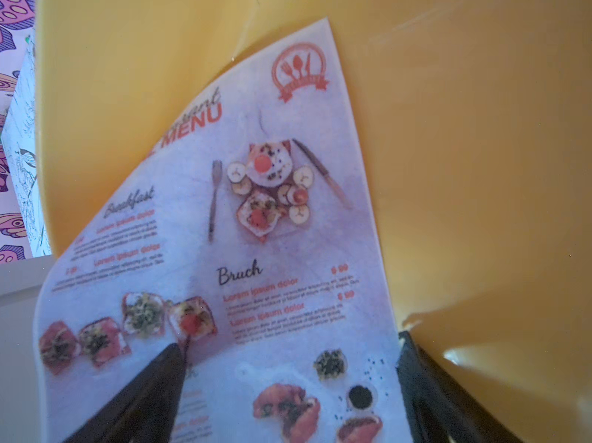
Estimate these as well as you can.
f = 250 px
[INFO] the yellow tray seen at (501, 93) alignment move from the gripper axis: right 6 cm and up 8 cm
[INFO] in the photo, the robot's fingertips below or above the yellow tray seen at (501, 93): below
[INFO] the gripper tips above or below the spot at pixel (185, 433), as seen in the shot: above
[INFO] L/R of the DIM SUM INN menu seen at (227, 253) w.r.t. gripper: left
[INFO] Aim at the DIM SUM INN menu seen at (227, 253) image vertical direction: up
